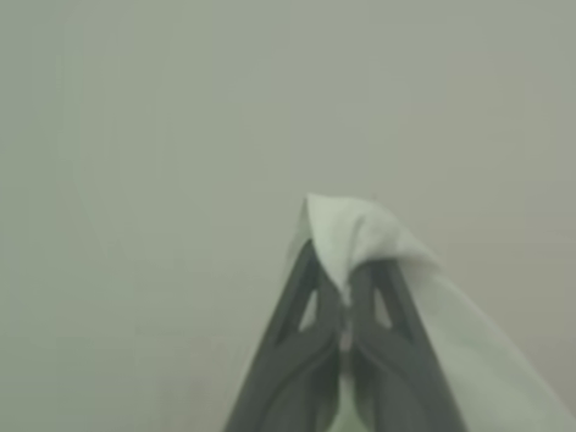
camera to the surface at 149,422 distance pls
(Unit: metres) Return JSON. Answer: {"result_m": 0.319}
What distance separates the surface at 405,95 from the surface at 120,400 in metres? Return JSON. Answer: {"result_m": 0.219}
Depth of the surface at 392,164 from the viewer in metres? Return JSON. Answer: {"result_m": 0.320}
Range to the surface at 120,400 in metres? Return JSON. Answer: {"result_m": 0.316}
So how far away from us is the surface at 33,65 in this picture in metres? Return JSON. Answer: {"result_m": 0.292}
